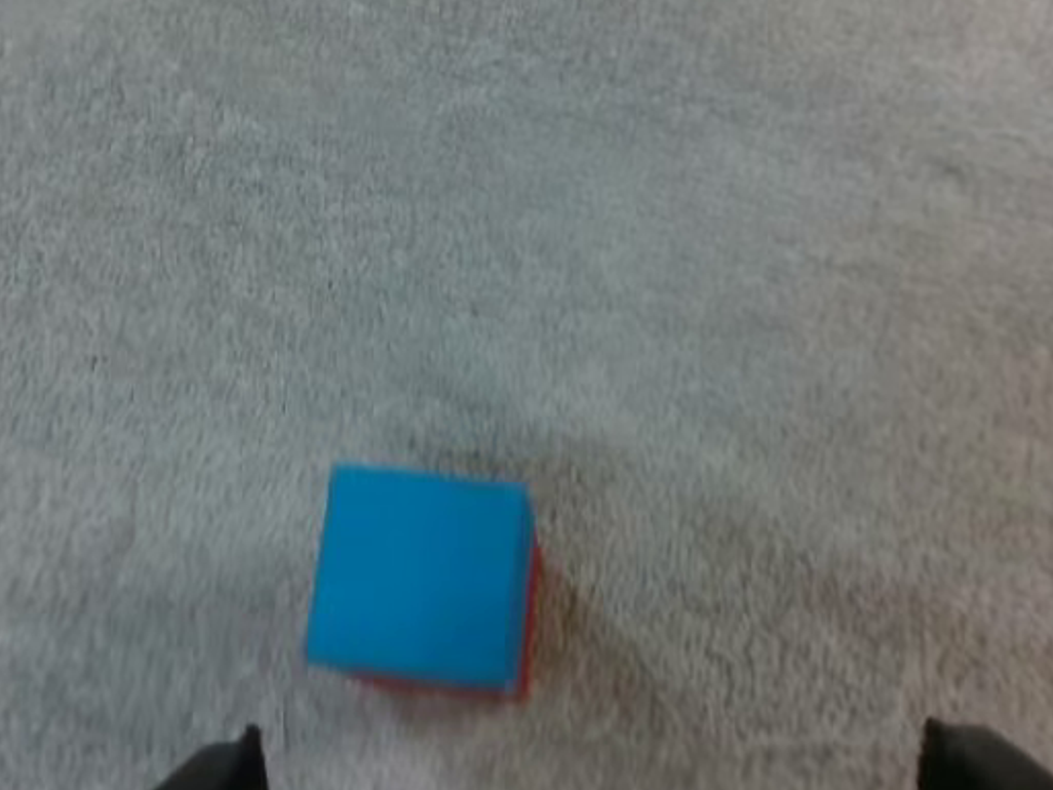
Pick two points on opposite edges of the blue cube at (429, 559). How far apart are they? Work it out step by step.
True size ≈ 4.2 cm
Edges: (414, 684), (440, 474)
Size in pixels = √((440 − 414)² + (684 − 474)²) = 212 px
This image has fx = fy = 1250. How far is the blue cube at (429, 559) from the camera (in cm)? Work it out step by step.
Distance = focal length × true size / size in pixels = 1250 × 4.2 / 212 = 24.8 cm
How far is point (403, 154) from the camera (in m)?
0.353
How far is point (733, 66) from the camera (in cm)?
35.5
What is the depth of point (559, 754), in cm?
31.5
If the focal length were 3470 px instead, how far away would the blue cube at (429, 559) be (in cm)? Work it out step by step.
Distance = focal length × true size / size in pixels = 3470 × 4.2 / 212 = 68.7 cm
